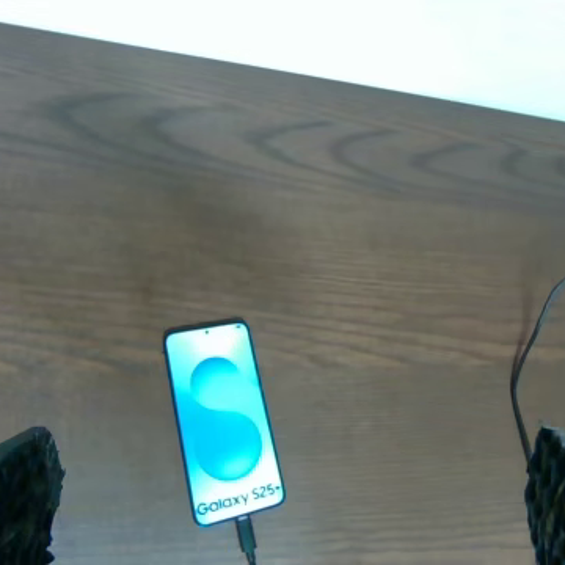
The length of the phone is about 16.1 centimeters.
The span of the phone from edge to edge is 7.3 centimeters.
